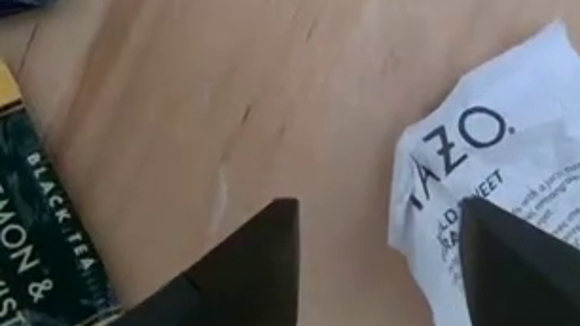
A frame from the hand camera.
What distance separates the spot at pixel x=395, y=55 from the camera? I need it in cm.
about 12.8 cm
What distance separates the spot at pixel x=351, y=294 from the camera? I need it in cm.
about 13.0 cm
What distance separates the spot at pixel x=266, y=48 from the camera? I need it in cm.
about 12.2 cm
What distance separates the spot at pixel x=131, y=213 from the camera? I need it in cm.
about 11.9 cm
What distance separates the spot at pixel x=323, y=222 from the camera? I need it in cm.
about 12.8 cm
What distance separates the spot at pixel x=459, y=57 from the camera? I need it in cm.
about 13.1 cm
